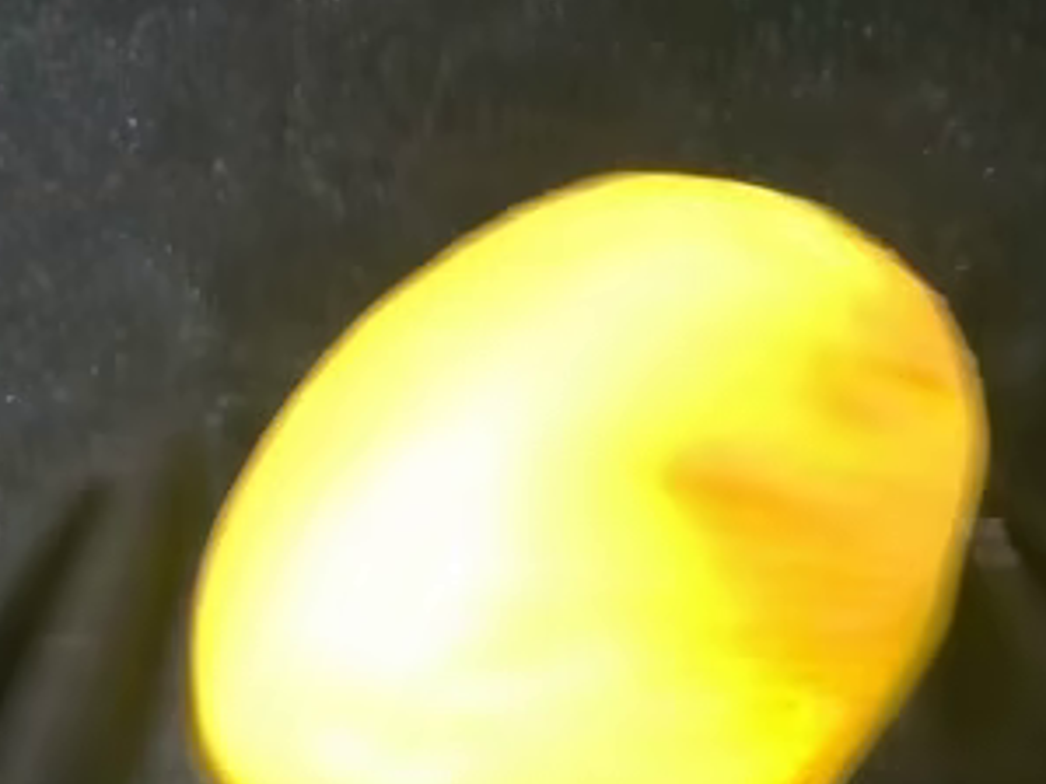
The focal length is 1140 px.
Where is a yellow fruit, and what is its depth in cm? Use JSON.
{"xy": [585, 575], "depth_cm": 8.5}
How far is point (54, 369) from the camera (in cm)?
13.1
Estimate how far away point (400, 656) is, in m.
0.09
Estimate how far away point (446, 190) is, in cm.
12.4
